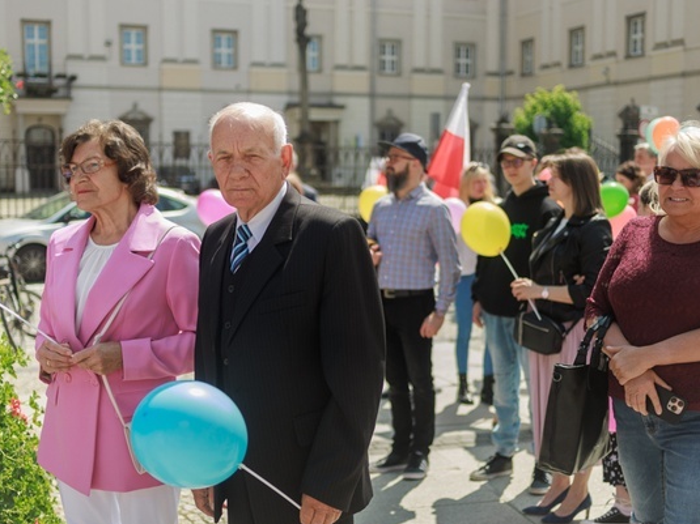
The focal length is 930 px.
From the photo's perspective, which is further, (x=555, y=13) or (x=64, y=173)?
(x=555, y=13)

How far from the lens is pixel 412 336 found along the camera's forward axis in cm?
588

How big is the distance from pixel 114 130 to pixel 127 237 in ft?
1.21

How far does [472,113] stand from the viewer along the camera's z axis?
46907 mm

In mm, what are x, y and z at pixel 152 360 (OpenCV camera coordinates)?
(-651, 323, 3039)

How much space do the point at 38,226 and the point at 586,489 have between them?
12.4 m

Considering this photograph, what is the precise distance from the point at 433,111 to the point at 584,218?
4144 centimetres

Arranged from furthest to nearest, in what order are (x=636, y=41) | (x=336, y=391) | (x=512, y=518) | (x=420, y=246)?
(x=636, y=41)
(x=420, y=246)
(x=512, y=518)
(x=336, y=391)

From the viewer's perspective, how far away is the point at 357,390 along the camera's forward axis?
2.62 meters

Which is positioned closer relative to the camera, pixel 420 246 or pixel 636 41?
pixel 420 246

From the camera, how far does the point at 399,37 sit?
1753 inches

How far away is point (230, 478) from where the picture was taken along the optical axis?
2.78 m

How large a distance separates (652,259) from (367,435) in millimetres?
1216

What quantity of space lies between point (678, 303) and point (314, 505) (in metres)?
1.38

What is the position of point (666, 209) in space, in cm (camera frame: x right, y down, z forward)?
(106, -17, 310)

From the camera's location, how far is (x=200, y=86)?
1619 inches

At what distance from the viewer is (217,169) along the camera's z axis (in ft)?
8.90

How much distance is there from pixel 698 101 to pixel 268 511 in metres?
35.3

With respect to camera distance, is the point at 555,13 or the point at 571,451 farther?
the point at 555,13

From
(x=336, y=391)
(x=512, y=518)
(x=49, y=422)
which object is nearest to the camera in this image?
(x=336, y=391)

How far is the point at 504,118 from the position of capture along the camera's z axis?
62.8ft

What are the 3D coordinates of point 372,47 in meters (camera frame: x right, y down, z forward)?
(1.04, -10.08, 43.80)

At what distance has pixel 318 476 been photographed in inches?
101
